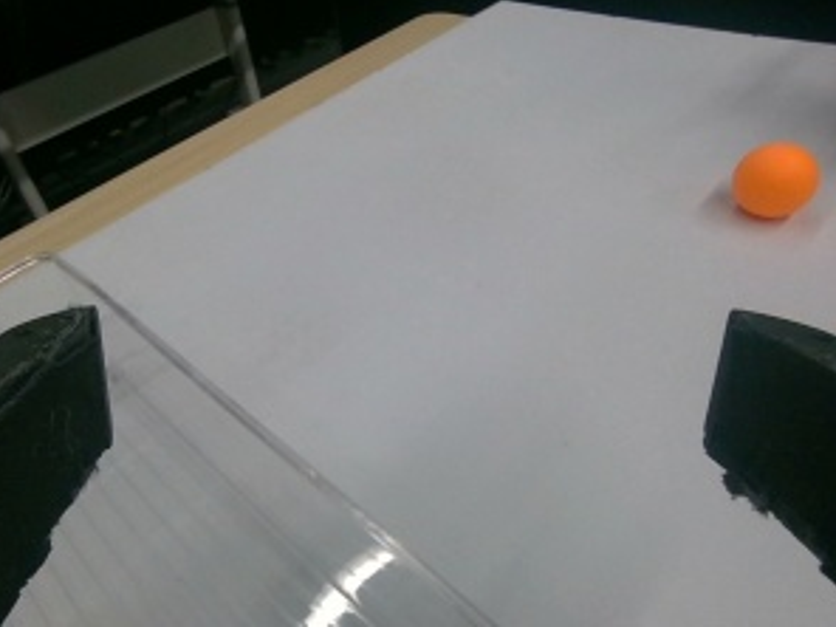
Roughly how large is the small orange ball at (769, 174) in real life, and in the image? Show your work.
Actual size: about 3.8 cm
Edge pixels: (749, 154), (801, 206)
Size in the image = sqrt((801 - 749)^2 + (206 - 154)^2) = 74 px
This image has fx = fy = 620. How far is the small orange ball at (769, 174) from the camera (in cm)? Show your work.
Depth = focal length * actual size / size in the image = 620 * 3.8 / 74 = 31.8 cm
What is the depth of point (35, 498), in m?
0.07
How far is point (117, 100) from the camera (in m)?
1.76
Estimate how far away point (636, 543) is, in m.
0.23
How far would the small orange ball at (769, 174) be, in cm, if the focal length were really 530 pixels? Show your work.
Depth = focal length * actual size / size in the image = 530 * 3.8 / 74 = 27.2 cm
